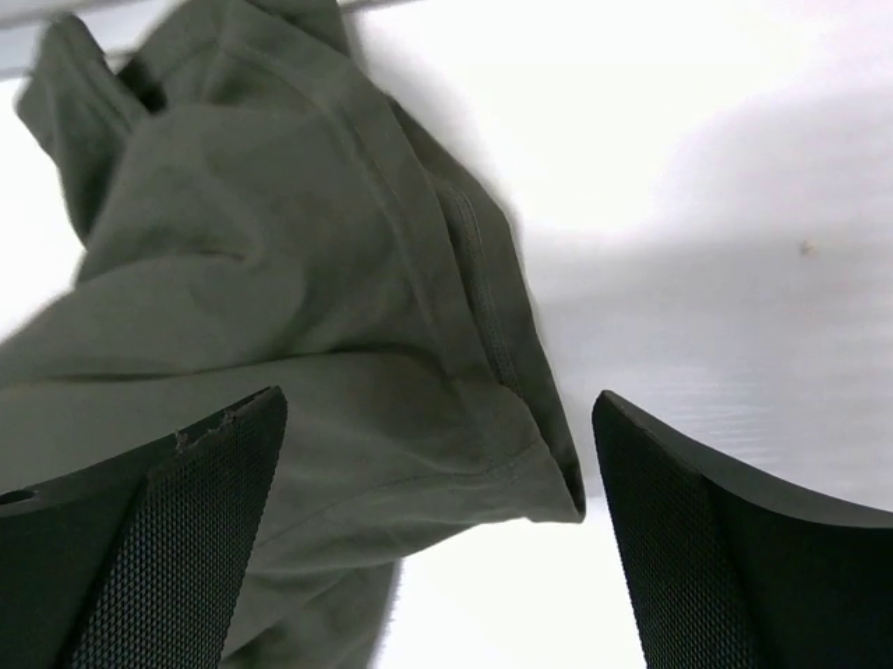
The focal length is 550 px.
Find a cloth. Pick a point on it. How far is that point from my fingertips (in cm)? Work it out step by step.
Where the fingertips would meet: at (437, 401), depth ≈ 14.9 cm
Cloth: at (281, 233), depth ≈ 17.8 cm
Forward = object depth - fingertip depth = 17.8 - 14.9 = 2.9 cm
Right of the fingertips ≈ -5.2 cm
Down from the fingertips ≈ -5.1 cm
Total distance = √(forward² + right² + down²) = √(2.9² + (-5.2)² + (-5.1)²) = 7.8 cm
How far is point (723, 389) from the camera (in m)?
0.21
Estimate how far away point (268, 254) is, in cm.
17.8
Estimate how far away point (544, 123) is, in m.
0.21
